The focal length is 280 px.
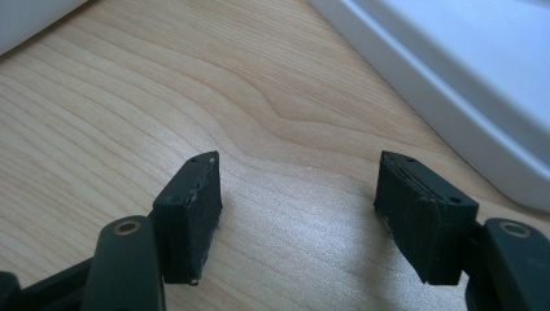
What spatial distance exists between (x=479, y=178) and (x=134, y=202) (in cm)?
14.0

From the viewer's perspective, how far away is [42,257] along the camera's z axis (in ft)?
0.33

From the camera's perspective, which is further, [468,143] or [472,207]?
[468,143]

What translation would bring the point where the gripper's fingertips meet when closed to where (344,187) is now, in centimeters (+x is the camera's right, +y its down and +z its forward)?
(1.9, 0.6, 0.2)

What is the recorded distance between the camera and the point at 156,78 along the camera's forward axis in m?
0.14

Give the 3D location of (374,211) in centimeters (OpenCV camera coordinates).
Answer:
(3.8, 2.2, 10.9)

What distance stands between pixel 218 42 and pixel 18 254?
13.0 cm

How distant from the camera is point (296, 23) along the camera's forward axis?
0.543 feet

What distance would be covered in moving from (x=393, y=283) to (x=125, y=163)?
0.377ft

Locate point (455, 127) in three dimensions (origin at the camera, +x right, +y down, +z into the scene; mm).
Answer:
(75, -11, 116)

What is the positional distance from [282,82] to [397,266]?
96 mm

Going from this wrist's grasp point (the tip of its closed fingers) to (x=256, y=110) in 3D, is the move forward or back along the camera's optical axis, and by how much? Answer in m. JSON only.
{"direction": "forward", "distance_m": 0.021}

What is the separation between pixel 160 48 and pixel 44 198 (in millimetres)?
93

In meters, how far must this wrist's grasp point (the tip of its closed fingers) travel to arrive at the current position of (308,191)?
0.009

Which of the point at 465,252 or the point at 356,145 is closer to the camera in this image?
the point at 465,252

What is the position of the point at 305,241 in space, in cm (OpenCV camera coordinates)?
(1.1, 3.2, 10.3)

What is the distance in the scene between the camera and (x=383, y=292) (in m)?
0.10

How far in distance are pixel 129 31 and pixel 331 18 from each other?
11.8cm

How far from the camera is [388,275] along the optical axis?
97 mm

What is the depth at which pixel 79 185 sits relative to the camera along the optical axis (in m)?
0.12

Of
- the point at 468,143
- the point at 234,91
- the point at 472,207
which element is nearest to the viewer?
the point at 472,207

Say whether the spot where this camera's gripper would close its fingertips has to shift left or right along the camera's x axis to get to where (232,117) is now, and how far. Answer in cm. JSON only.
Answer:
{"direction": "left", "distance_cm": 2.8}

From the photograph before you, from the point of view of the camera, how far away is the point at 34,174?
0.12 m

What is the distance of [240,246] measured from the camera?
10.3 centimetres

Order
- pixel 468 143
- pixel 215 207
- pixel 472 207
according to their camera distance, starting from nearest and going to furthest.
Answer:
1. pixel 472 207
2. pixel 215 207
3. pixel 468 143

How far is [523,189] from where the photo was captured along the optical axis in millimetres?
104
